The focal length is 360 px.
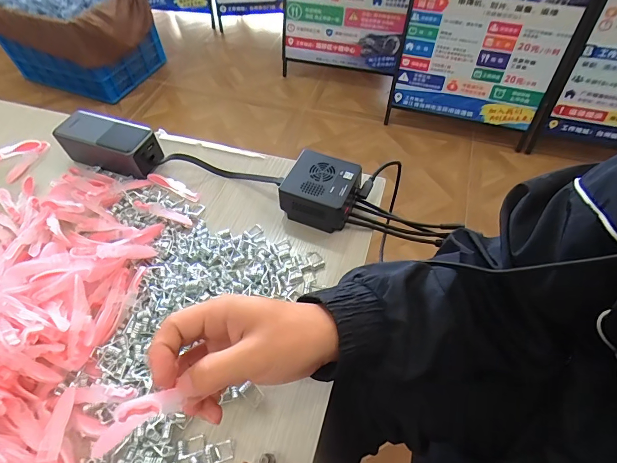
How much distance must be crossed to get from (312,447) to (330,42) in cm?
179.7

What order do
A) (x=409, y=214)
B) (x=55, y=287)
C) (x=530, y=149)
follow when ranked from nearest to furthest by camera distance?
(x=55, y=287)
(x=409, y=214)
(x=530, y=149)

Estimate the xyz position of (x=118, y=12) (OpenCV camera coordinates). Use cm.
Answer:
(-81.9, -94.5, 154.1)

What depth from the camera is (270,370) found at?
0.235 meters

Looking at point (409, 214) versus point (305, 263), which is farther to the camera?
point (409, 214)

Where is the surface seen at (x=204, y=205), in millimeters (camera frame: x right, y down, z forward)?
(-132, -33, 453)

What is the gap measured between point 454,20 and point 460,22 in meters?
0.029

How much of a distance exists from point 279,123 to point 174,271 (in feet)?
4.560

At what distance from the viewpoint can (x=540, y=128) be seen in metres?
1.569

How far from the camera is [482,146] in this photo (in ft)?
5.256

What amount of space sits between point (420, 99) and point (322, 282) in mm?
1480

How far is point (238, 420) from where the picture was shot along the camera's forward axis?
1.017 ft

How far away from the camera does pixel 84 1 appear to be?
147.6 cm

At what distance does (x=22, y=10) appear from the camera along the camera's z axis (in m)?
1.463

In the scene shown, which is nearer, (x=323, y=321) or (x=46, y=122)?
(x=323, y=321)

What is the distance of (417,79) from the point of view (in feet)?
5.281

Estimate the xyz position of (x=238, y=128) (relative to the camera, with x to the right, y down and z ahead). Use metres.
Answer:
(-0.327, -0.479, 1.668)

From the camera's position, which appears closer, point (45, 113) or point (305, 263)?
point (305, 263)

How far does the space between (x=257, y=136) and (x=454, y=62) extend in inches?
36.68

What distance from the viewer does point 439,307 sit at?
289 mm

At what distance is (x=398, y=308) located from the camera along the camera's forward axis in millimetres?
279

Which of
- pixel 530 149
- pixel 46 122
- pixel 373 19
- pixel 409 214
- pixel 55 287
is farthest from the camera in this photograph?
pixel 373 19

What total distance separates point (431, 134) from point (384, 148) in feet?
0.803
